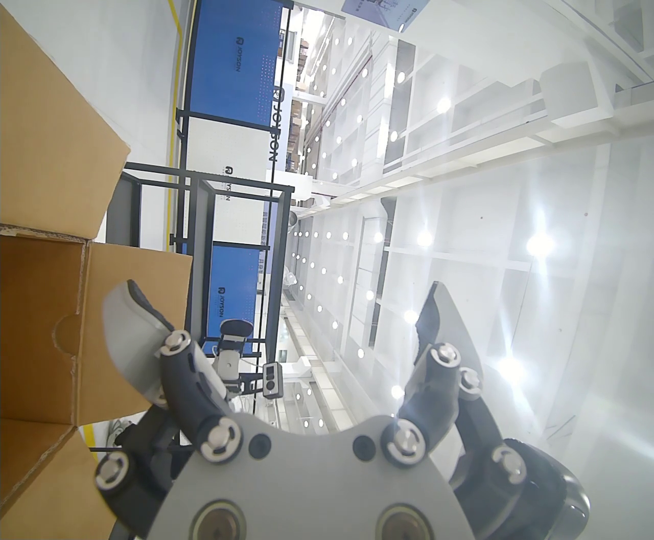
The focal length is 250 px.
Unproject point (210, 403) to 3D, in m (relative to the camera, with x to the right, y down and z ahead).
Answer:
(-0.031, 0.038, 0.072)

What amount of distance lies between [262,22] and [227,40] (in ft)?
1.482

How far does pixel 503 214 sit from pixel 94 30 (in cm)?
487.6

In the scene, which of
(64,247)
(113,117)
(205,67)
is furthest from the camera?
(205,67)

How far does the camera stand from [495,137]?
3.589 metres

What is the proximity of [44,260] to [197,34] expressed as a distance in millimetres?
3485

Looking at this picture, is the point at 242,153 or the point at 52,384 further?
the point at 242,153

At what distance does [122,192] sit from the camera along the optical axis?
101.0cm

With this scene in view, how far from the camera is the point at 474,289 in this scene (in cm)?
387.7

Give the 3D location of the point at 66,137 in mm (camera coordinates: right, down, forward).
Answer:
(-199, -111, 181)

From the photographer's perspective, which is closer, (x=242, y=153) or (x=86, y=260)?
(x=86, y=260)

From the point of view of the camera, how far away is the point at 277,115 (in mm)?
2820

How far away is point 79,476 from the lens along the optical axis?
0.807ft

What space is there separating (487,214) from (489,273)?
3.149 ft

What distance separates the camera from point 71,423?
10.43 inches

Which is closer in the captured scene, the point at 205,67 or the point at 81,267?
the point at 81,267

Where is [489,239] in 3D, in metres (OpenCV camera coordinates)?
(2.814, -0.559, 3.793)

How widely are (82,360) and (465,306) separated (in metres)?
4.645

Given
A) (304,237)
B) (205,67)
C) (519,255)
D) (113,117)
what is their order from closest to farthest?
(113,117), (205,67), (519,255), (304,237)

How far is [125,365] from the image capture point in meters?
0.080

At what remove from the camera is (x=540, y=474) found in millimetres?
58

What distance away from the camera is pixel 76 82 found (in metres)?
1.106

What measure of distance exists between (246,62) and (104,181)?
10.870 ft
